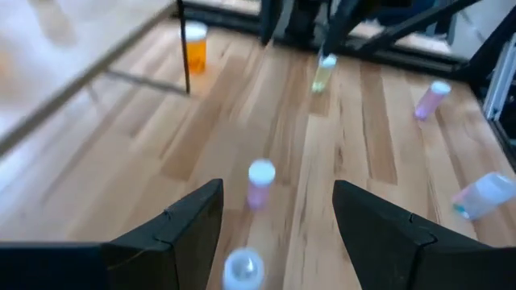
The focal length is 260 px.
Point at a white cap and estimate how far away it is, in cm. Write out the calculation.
Position in the image: (262, 170)
Endpoints: (248, 172), (275, 172)
Span in pixels = 275 − 248 = 27 px
Real span ≈ 2.7 cm
Distance = focal length × real span ÷ span in pixels = 260 × 2.7 ÷ 27 = 26.0 cm
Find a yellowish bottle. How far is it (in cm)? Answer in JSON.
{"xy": [325, 64], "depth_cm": 41.1}
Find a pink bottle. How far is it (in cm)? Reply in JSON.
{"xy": [439, 89], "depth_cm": 39.1}
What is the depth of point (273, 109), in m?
0.411
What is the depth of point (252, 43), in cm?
53.4
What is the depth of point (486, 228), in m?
0.316
